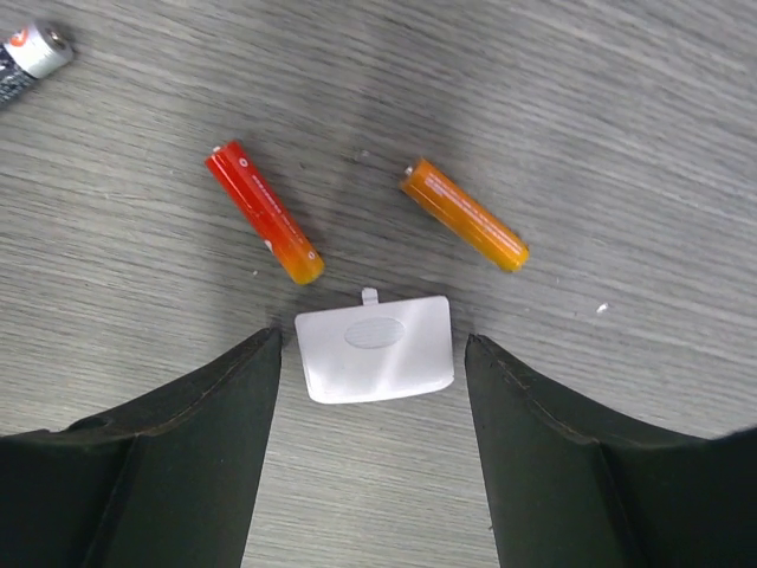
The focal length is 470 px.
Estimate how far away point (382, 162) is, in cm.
12.9
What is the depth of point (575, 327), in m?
0.155
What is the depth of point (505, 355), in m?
0.118
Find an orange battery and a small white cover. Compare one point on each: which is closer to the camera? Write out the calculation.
Orange battery: pixel (230, 165), depth ≈ 11.8 cm
Small white cover: pixel (371, 352), depth ≈ 15.2 cm
Compare the depths: 11.8 < 15.2
Answer: orange battery
